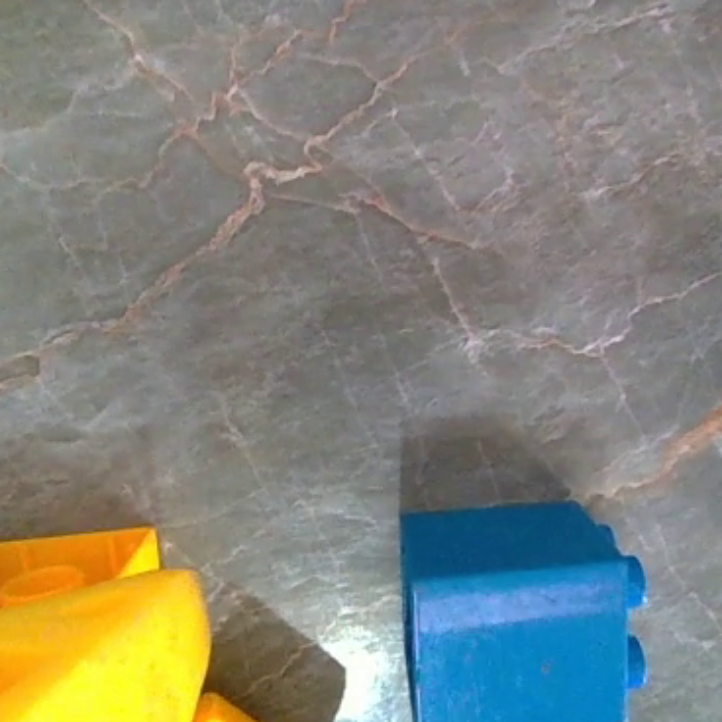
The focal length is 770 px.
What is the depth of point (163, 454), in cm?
15.2
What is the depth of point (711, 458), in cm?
16.9
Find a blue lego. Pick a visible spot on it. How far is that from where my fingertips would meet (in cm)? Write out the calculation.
Where the fingertips would meet: pixel (478, 607), depth ≈ 9.4 cm
Blue lego: pixel (515, 622), depth ≈ 13.3 cm
Ahead = object depth − fingertip depth = 13.3 − 9.4 = 3.9 cm
Right of the fingertips ≈ 0.7 cm
Down from the fingertips ≈ 1.7 cm
Straight-line distance = √(ahead² + right² + down²) = √(3.9² + 0.7² + 1.7²) = 4.3 cm
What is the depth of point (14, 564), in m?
0.139
